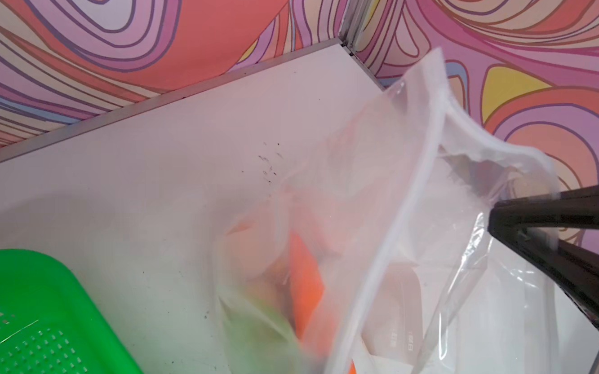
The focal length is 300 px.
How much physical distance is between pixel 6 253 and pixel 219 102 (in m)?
0.338

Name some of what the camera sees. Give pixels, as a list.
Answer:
- zipper [394,239]

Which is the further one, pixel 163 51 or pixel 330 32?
pixel 330 32

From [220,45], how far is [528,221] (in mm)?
525

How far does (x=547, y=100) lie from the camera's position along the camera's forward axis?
1.473 feet

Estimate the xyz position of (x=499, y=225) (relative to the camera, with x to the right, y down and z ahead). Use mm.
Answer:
(111, 20, 160)

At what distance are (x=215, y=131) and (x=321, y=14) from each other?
13.04 inches

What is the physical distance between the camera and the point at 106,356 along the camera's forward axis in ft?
0.827

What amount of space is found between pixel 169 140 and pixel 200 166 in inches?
2.47

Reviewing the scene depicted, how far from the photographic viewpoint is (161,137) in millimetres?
476

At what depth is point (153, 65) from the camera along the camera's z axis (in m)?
0.493

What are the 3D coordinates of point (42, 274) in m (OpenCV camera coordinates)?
(-0.222, 0.072, 0.274)

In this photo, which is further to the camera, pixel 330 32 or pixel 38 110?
pixel 330 32

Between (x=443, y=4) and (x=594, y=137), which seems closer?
(x=594, y=137)

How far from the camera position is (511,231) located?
0.509 feet

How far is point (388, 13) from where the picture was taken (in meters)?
0.622

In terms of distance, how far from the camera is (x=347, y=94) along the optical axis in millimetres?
599

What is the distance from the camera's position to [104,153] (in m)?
0.446
